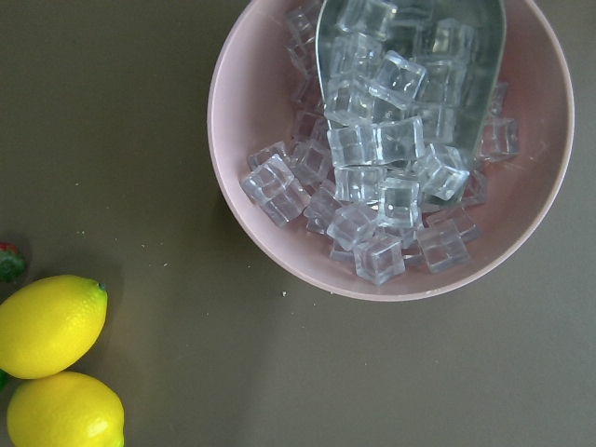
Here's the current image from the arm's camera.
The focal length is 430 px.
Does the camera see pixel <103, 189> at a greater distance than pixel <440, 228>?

yes

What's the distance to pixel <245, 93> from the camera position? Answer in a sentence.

Pixel <245, 93> appears at a camera distance of 273 mm.

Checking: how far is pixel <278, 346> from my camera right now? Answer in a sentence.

Relative to the camera, pixel <278, 346> sits at a depth of 345 mm.

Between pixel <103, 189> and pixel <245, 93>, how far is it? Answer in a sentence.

The vector from pixel <245, 93> to pixel <103, 189> has a length of 157 mm.

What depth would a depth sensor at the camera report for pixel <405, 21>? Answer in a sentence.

Relative to the camera, pixel <405, 21> sits at a depth of 247 mm.

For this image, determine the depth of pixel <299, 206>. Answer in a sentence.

The camera is separated from pixel <299, 206> by 282 mm.

